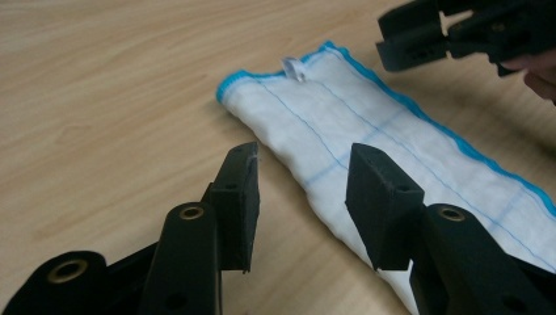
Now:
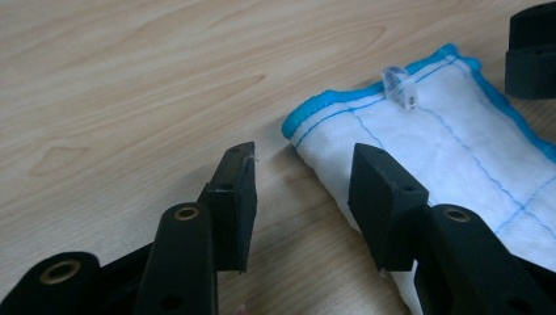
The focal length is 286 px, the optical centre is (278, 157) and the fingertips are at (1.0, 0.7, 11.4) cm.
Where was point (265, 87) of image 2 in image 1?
[207, 81]
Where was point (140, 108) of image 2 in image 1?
[123, 101]
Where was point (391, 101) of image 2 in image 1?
[291, 79]
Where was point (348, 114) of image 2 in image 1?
[258, 85]
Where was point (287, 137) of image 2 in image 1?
[221, 104]
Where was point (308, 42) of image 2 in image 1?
[236, 52]
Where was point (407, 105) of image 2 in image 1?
[299, 78]
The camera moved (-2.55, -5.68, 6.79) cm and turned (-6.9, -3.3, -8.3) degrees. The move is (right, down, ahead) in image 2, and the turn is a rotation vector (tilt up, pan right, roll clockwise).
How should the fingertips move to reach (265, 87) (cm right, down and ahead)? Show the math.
In image 1: (207, 81)
Lens distortion: small
Without the rotation = (207, 81) rotated by (6.9, 3.3, 8.3) degrees = (236, 35)
Shift in y = 35 - 87 = -52 px
Pixels from centre = 35 - 157 = -122 px
Depth = (focal length × move down - pixels from centre × move ahead) / shift = (286 × (-5.68) - (-122) × 6.79) / (-52) = (-1624.48 - (-828.38)) / (-52) = -796.1 / (-52) = 15.3 cm
Right of the camera = (x - centre x) × depth / focal length = (265 - 278) × 15.3 / 286 = -0.7 cm
Down from the camera = (y - centre y) × depth / focal length = (87 - 157) × 15.3 / 286 = -3.7 cm
From the fingertips = (right, down, depth) - fingertips = (-0.7, -3.7, 15.3) - (1.0, 0.7, 11.4) = (-1.7, -4.4, 3.9) cm
Is that point where the fingertips would close? no
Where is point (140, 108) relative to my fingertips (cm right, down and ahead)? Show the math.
In image 1: (123, 101)
Lens distortion: small
Without the rotation = (123, 101) rotated by (6.9, 3.3, 8.3) degrees = (151, 45)
Shift in y = 45 - 108 = -63 px
Pixels from centre = 45 - 157 = -112 px
Depth = (focal length × move down - pixels from centre × move ahead) / shift = (286 × (-5.68) - (-112) × 6.79) / (-63) = (-1624.48 - (-760.48)) / (-63) = -864 / (-63) = 13.7 cm
Right of the camera = (x - centre x) × depth / focal length = (140 - 278) × 13.7 / 286 = -6.6 cm
Down from the camera = (y - centre y) × depth / focal length = (108 - 157) × 13.7 / 286 = -2.3 cm
From the fingertips = (right, down, depth) - fingertips = (-6.6, -2.3, 13.7) - (1.0, 0.7, 11.4) = (-7.6, -3.0, 2.3) cm
Is that point where the fingertips would close? no
